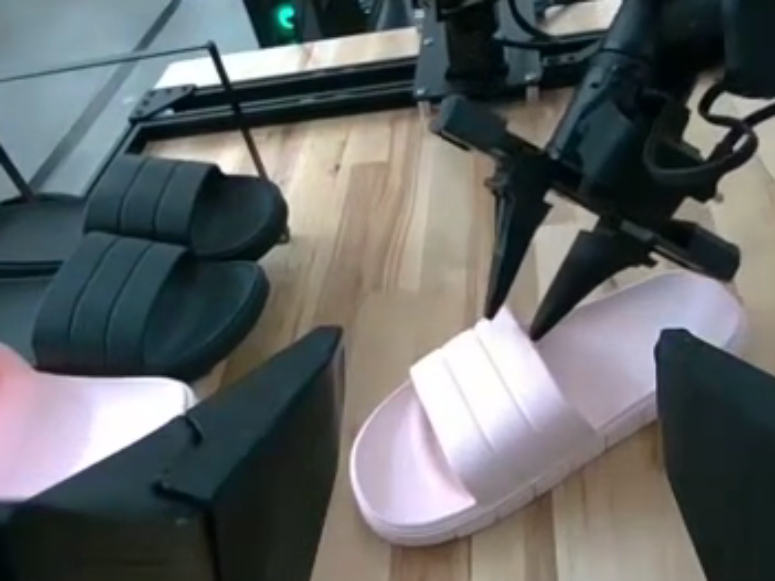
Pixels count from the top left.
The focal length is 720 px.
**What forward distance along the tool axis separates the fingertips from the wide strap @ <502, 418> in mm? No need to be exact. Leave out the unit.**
228

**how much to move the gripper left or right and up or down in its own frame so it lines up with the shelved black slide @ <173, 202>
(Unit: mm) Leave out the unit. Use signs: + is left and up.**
(204, -90)

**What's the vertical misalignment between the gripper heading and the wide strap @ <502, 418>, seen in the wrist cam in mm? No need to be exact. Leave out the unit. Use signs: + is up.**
-162

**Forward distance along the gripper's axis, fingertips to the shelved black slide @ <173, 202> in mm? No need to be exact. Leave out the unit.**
384

